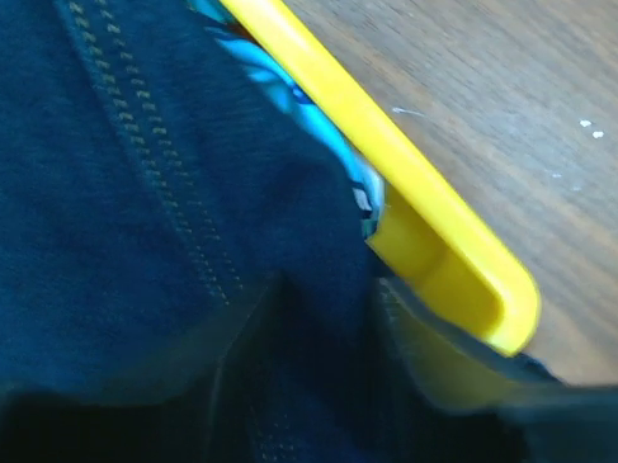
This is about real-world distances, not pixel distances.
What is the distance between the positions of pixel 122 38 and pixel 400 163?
0.084 meters

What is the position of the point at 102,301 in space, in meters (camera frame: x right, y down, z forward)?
(-0.070, 0.023, 0.175)

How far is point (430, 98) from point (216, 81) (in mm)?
90

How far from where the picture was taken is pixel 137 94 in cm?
14.3

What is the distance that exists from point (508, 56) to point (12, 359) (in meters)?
0.214

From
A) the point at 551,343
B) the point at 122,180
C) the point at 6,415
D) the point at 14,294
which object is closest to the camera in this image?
the point at 6,415

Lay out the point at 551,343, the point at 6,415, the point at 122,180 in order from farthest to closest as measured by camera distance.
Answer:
the point at 551,343 → the point at 122,180 → the point at 6,415

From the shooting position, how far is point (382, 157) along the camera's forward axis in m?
0.133

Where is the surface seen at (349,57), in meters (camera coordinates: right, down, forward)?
(0.016, -0.067, 0.186)

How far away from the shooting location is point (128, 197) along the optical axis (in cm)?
16.2

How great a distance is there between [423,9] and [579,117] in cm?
7.5

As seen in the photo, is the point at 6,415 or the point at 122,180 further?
the point at 122,180

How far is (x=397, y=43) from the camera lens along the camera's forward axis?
18.4 centimetres

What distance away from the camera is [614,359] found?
0.209 m

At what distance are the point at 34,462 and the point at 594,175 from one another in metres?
0.209

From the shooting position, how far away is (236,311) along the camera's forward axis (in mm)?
109

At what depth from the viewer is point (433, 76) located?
0.185 m

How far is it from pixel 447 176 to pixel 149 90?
115 mm

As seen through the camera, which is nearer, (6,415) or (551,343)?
(6,415)

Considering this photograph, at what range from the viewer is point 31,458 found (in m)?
0.033

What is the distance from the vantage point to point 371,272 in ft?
0.431

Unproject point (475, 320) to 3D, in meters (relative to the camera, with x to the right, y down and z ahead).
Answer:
(0.052, 0.028, 0.153)
